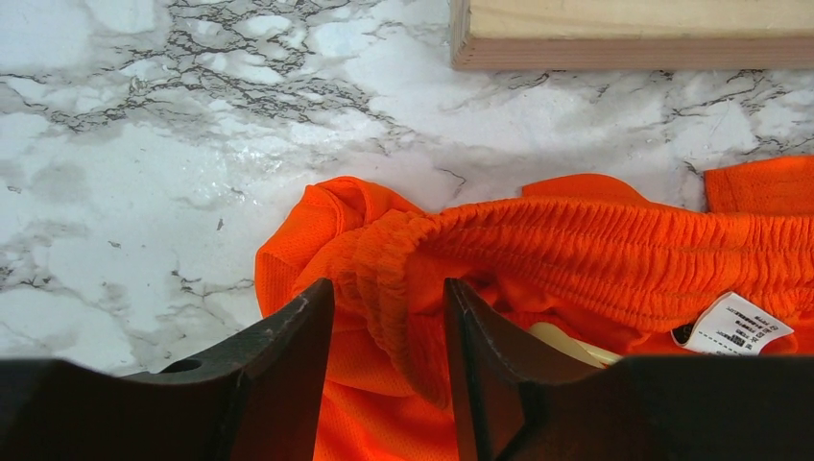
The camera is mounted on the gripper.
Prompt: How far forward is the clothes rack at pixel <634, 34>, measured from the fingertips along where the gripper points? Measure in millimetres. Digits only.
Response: 77

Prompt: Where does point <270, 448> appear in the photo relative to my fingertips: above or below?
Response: Below.

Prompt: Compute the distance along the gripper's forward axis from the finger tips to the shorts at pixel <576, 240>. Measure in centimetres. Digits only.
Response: 2

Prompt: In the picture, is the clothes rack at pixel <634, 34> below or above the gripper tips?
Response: Above.

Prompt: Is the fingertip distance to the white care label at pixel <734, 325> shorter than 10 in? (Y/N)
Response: Y.

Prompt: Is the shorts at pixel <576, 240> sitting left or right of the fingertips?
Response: right

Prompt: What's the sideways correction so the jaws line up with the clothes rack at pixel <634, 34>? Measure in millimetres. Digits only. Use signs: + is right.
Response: 93

